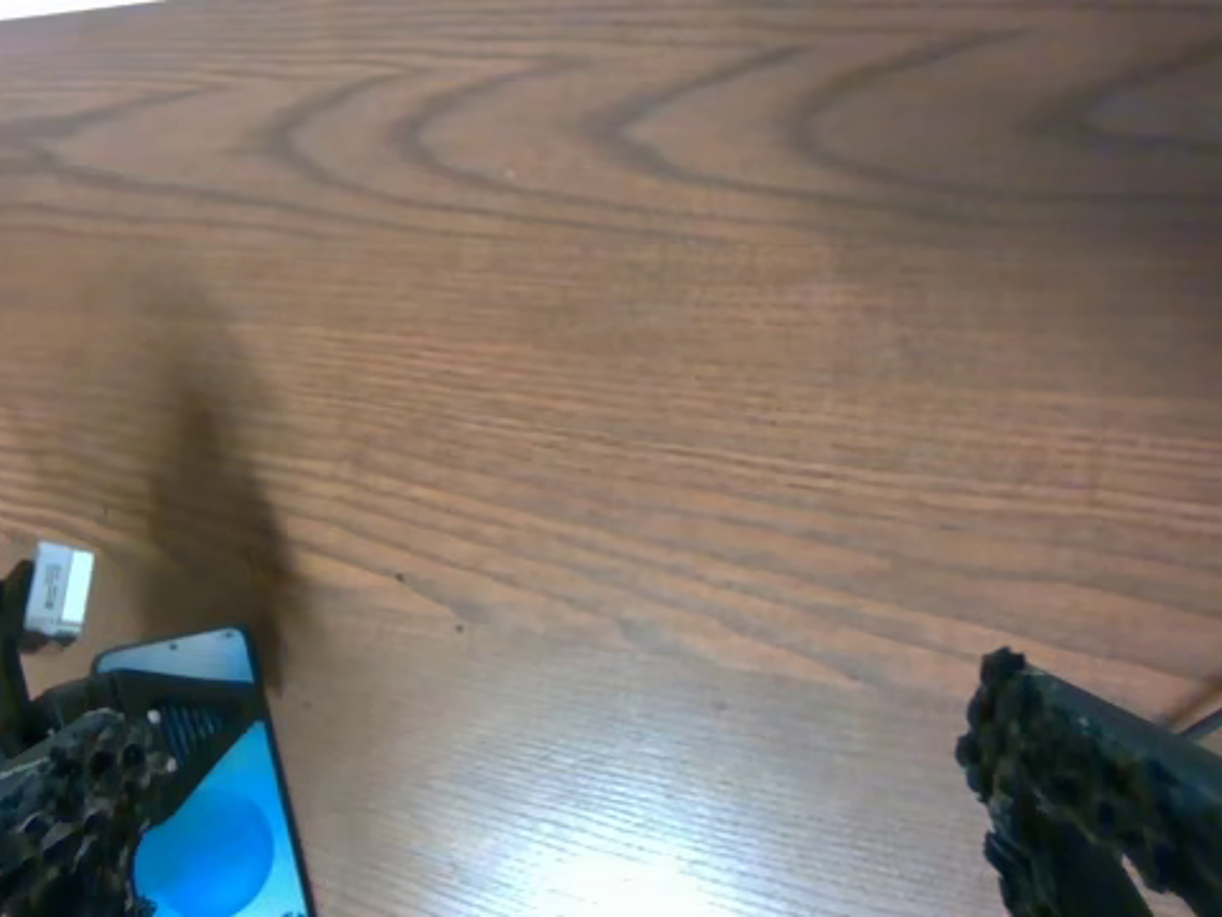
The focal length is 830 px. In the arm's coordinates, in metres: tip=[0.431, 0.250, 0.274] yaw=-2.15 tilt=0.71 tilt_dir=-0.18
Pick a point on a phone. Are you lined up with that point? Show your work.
Phone: pixel (217, 867)
Going straight down, the gripper lands at: (732, 672)
Error right in the image ≈ -0.212 m
Error up in the image ≈ -0.084 m
Image right, in the arm's axes = (cos(yaw), sin(yaw)) = (cos(-2.15), sin(-2.15)) = (-0.547, -0.837)
Image up, in the arm's axes = (-sin(yaw), cos(yaw)) = (0.837, -0.547)
Move = error right × image right + error up × image up = -0.212 × (-0.547, -0.837) + (-0.084) × (0.837, -0.547) = (0.046, 0.223) m
New position = tip + move = (0.431, 0.250) + (0.046, 0.223) = (0.477, 0.473) m
Distance to move = √(0.046² + 0.223²) = 0.228 m
Lined up (within 0.02 m)? 0.228 ≥ 0.02, so no
